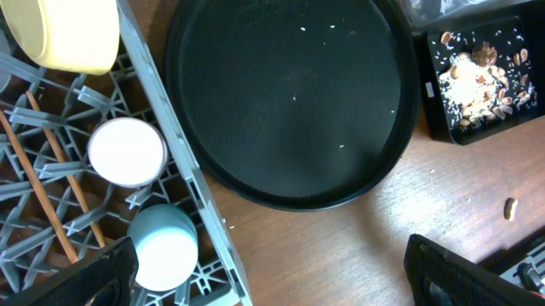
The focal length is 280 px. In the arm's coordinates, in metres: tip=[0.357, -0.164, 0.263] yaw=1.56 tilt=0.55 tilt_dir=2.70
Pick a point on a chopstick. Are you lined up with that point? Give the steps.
Chopstick: pixel (60, 154)
Where the gripper would land: (219, 185)
Gap right in the image ≈ -0.172 m
Gap up in the image ≈ 0.037 m
Image right, in the arm's axes = (cos(yaw), sin(yaw)) = (cos(1.56), sin(1.56)) = (0.011, 1.000)
Image up, in the arm's axes = (-sin(yaw), cos(yaw)) = (-1.000, 0.011)
Move = gap right × image right + gap up × image up = -0.172 × (0.011, 1.000) + 0.037 × (-1.000, 0.011) = (-0.039, -0.172) m
Target = tip + move = (0.357, -0.164) + (-0.039, -0.172) = (0.318, -0.336) m
Distance to move = √((-0.039)² + (-0.172)²) = 0.176 m
Lined up (within 0.02 m)? 0.176 ≥ 0.02, so no
